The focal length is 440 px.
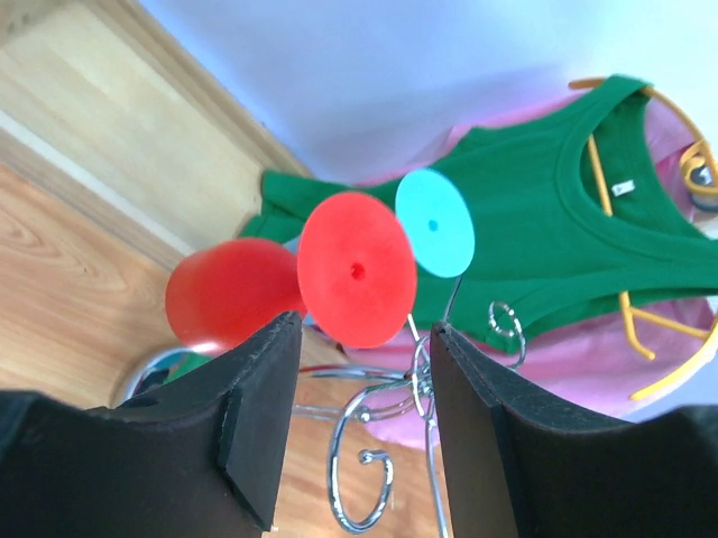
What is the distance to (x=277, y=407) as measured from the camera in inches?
4.50

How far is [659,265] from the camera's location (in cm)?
35.1

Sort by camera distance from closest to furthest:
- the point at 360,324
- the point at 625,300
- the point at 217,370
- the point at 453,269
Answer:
the point at 217,370, the point at 360,324, the point at 453,269, the point at 625,300

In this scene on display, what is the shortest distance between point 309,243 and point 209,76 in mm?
477

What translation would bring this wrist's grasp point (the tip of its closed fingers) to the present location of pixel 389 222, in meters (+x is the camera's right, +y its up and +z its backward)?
(0.013, 0.045, -0.079)

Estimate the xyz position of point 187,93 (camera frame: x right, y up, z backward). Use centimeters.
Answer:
(-23.0, 23.2, -56.2)

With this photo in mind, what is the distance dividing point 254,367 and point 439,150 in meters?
0.616

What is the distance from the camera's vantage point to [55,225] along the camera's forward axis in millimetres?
420

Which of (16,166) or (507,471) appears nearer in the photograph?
(507,471)

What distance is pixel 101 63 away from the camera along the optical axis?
1.613 ft

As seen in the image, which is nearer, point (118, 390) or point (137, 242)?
point (118, 390)

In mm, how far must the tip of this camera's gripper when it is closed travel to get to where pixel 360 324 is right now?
54

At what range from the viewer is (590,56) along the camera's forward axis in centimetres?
52.5

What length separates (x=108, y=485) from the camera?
0.151 feet

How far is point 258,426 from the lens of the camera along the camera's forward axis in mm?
95

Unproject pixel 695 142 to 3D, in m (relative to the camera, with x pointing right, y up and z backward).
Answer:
(0.303, 0.120, -0.398)

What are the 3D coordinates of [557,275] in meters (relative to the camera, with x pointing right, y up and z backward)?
(0.176, -0.002, -0.402)

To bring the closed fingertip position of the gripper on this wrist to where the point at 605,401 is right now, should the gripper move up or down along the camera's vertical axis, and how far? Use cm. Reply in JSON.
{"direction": "down", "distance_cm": 8.7}

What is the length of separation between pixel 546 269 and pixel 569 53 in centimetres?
29.7

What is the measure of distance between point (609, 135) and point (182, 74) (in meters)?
0.513

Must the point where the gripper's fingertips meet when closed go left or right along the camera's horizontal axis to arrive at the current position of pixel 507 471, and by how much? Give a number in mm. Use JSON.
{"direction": "right", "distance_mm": 22}

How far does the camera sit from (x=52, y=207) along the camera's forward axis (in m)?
0.421

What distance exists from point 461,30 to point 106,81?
1.378ft

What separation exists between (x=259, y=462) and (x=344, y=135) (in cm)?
64.1

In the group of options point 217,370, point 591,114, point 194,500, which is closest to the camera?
point 194,500

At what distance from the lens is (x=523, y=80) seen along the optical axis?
0.561m

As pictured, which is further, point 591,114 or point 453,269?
point 591,114
